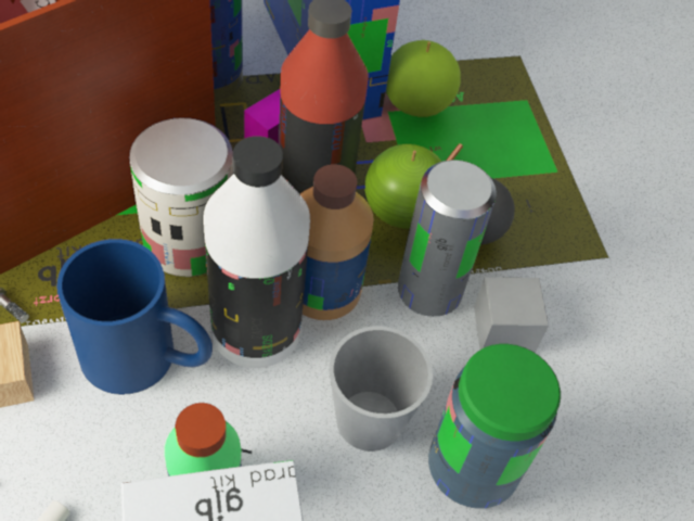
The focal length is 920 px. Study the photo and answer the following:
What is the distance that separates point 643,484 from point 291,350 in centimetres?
27.5

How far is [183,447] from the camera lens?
543 mm

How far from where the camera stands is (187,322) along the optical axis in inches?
24.31

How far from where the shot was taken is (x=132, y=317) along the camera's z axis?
1.967ft

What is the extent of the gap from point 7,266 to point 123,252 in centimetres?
13.6

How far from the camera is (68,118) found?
25.84 inches

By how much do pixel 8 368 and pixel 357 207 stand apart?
10.54 inches

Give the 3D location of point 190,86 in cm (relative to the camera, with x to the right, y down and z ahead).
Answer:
(-12.2, -13.6, 71.7)

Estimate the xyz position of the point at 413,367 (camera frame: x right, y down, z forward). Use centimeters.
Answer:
(4.6, 7.4, 64.2)

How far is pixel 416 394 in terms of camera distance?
63.7 centimetres

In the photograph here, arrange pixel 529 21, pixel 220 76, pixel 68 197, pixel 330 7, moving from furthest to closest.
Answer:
pixel 529 21 → pixel 220 76 → pixel 68 197 → pixel 330 7

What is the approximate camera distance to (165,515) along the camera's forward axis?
1.465 ft

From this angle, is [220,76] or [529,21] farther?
[529,21]

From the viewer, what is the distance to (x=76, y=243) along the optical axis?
2.449 ft

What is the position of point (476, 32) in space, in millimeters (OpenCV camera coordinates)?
(133, -234, 943)

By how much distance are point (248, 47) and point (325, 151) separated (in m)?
0.241

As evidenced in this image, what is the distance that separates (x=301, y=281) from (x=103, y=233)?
208 mm

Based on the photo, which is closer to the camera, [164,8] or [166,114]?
[164,8]

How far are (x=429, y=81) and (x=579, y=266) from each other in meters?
0.207

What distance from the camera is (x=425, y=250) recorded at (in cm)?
66.7

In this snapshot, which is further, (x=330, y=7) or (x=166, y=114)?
(x=166, y=114)

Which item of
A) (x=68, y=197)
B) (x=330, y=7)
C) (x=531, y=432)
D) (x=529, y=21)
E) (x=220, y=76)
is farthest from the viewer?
(x=529, y=21)

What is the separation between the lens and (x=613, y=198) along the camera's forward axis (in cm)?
82.6
